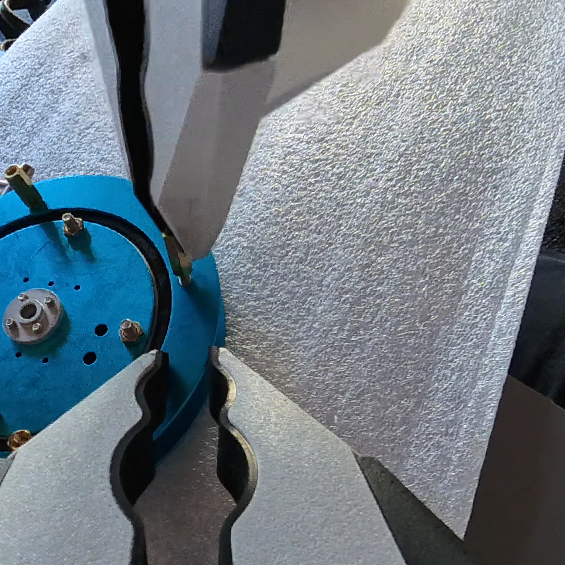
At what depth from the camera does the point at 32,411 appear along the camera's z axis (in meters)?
0.15

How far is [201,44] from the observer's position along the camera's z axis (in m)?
0.10

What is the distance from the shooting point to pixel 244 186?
21.8 centimetres

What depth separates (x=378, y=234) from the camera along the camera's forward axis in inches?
7.61

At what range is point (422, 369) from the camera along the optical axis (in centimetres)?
16.1

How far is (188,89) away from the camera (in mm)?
109

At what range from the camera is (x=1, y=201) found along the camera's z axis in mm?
194

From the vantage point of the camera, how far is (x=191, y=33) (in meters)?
0.10

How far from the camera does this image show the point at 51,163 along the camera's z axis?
0.25 meters
